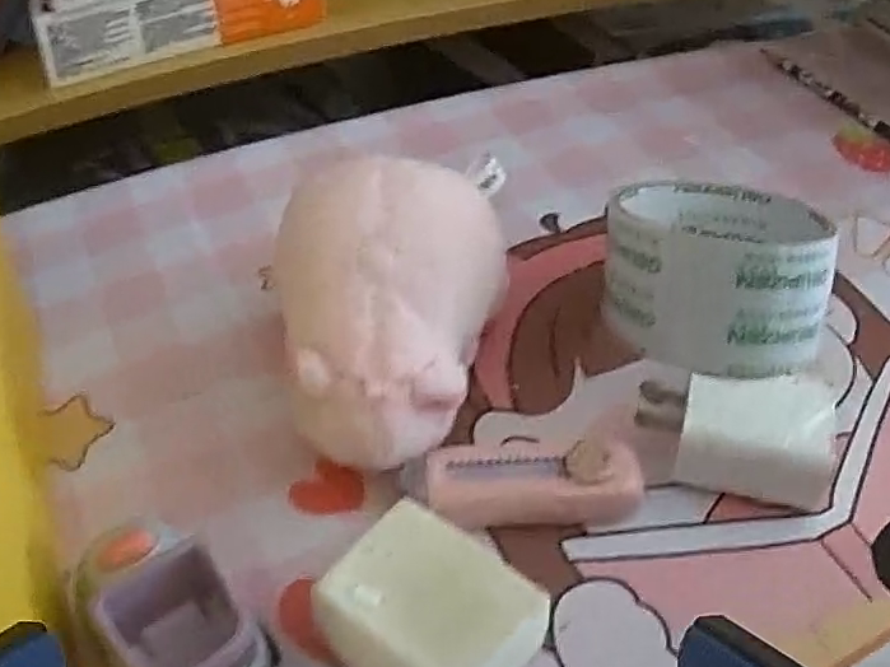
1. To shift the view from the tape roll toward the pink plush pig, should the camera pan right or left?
left
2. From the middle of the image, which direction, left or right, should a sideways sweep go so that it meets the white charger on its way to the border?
right
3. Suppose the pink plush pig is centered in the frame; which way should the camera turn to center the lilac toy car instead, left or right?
left
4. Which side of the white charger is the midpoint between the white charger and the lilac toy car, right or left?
left
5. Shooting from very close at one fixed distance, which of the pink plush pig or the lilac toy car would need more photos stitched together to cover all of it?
the pink plush pig
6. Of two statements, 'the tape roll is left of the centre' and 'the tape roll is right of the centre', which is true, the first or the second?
the second
